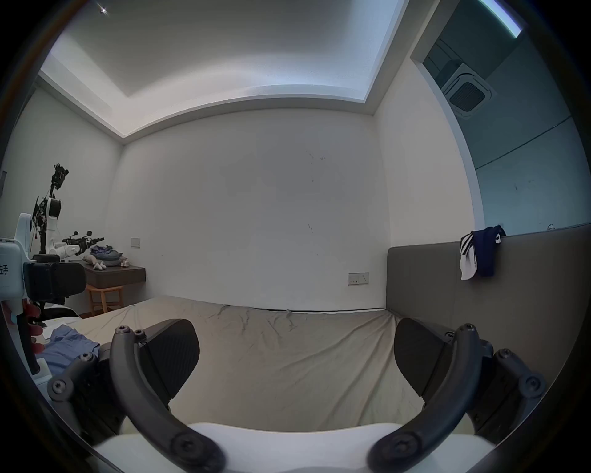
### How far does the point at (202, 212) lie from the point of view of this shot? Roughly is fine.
As far as I can tell, the point at (202, 212) is 1.4 m from the camera.

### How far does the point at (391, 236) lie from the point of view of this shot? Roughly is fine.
As far as I can tell, the point at (391, 236) is 1.3 m from the camera.

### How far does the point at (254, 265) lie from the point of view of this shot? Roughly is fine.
As far as I can tell, the point at (254, 265) is 1.3 m from the camera.

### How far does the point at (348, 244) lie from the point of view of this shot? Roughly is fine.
As far as I can tell, the point at (348, 244) is 1.3 m from the camera.

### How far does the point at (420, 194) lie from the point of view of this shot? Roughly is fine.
As far as I can tell, the point at (420, 194) is 0.9 m from the camera.

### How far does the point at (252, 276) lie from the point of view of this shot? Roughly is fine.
As far as I can tell, the point at (252, 276) is 1.3 m from the camera.

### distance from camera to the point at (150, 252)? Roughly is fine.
The point at (150, 252) appears at a camera distance of 1.3 m.

